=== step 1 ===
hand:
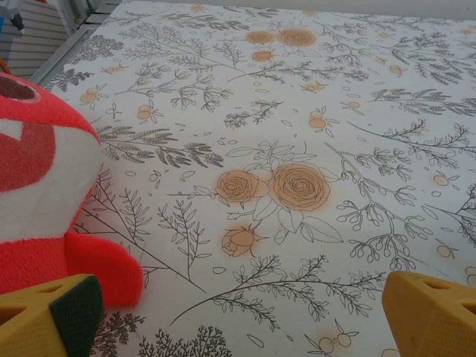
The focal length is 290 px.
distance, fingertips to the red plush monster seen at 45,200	9.1 cm
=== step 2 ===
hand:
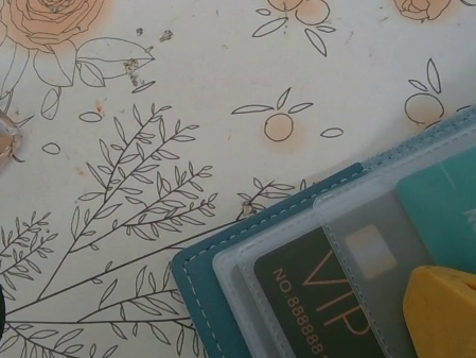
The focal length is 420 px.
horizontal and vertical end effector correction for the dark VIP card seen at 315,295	Right 2.7 cm / down 0.5 cm
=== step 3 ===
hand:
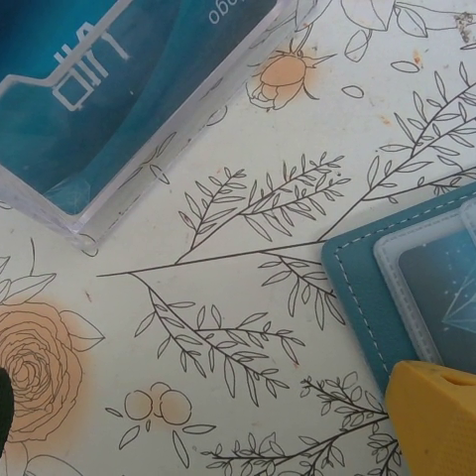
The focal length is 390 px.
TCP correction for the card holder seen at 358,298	Right 4.1 cm / up 1.5 cm
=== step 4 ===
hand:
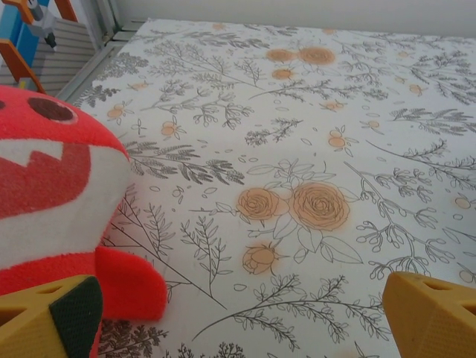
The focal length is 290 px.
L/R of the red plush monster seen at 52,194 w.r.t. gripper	Left
